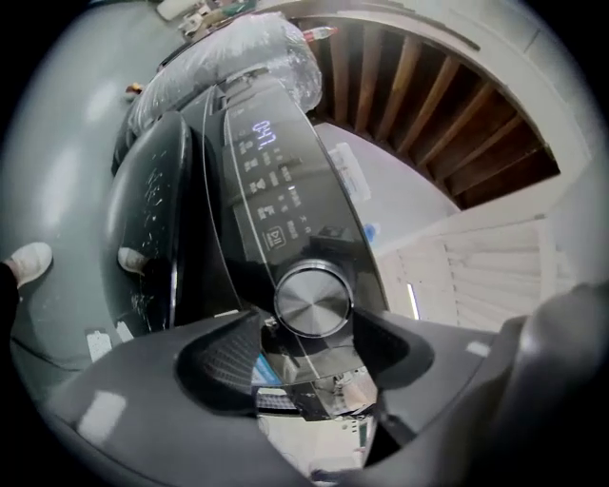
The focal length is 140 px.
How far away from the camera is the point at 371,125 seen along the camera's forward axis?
1263 millimetres

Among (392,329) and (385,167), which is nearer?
(392,329)

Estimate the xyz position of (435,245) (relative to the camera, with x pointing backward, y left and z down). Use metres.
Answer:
(-2.003, -2.240, 0.056)

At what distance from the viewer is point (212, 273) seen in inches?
5.15

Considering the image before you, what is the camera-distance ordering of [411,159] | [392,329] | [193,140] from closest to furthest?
[392,329] → [193,140] → [411,159]

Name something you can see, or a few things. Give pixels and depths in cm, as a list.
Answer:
- dial (311,302): 10.8 cm

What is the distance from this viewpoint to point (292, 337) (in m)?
0.125

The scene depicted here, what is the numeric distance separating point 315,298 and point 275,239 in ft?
0.203

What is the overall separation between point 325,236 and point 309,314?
67mm

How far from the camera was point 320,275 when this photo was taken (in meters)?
0.109

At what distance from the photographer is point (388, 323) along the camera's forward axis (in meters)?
0.056

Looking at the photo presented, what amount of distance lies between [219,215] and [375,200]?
1.658 meters

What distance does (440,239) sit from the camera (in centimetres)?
182.4

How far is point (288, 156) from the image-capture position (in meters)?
0.131

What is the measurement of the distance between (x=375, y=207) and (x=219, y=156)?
163.0 centimetres

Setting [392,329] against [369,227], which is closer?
[392,329]

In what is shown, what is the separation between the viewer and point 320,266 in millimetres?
110

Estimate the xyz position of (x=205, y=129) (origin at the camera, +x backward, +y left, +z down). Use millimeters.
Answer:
(-149, 147, -164)
